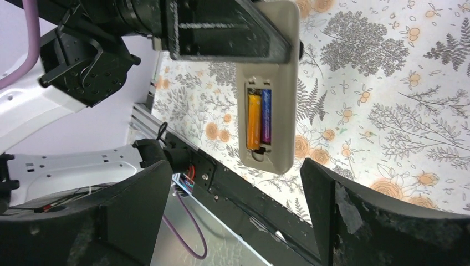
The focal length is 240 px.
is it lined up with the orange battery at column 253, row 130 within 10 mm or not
No.
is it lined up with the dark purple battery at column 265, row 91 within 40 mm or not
Yes.
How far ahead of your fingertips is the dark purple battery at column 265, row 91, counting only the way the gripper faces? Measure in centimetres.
6 cm.
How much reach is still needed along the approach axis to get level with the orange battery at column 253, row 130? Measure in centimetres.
4 cm.
